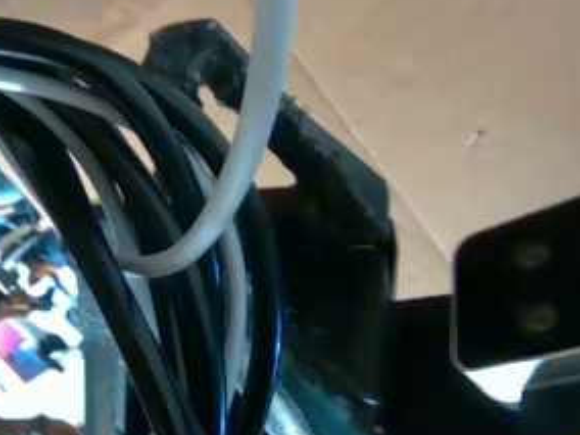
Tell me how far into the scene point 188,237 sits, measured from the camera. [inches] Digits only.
3.8

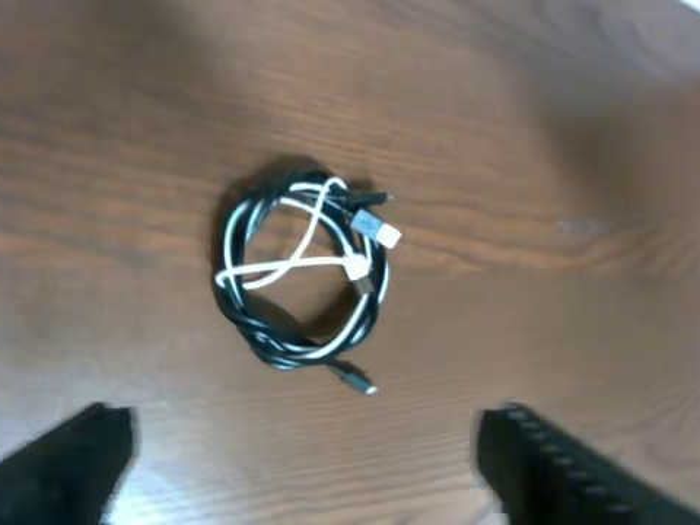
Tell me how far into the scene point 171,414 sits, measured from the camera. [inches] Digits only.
10.2

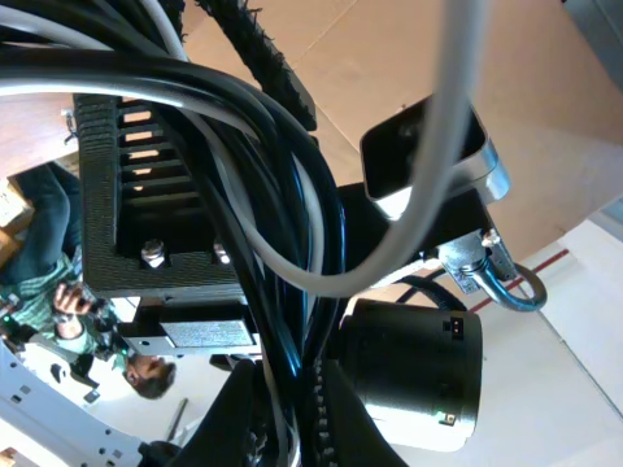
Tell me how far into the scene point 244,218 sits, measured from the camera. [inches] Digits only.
3.9

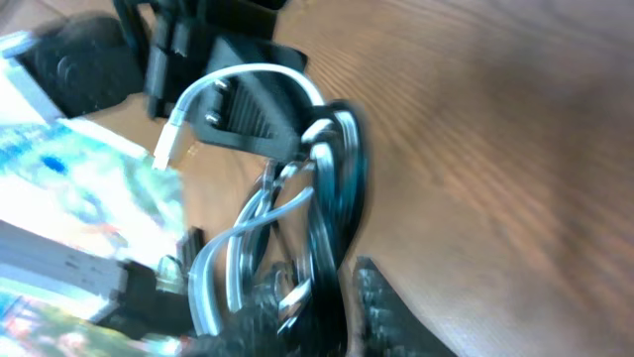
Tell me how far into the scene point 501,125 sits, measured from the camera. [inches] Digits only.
13.3

